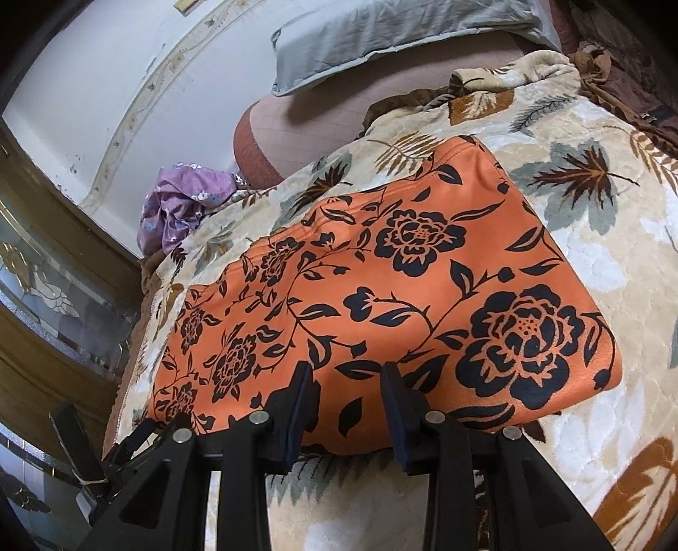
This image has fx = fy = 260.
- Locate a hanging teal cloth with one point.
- I can't spot any hanging teal cloth.
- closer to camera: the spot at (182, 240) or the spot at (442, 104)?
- the spot at (442, 104)
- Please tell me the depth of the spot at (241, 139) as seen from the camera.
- 50.9cm
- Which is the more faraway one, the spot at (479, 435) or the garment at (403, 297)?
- the garment at (403, 297)
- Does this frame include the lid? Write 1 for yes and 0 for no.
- 0
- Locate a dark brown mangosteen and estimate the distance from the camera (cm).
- This image doesn't seem to have a dark brown mangosteen in it.
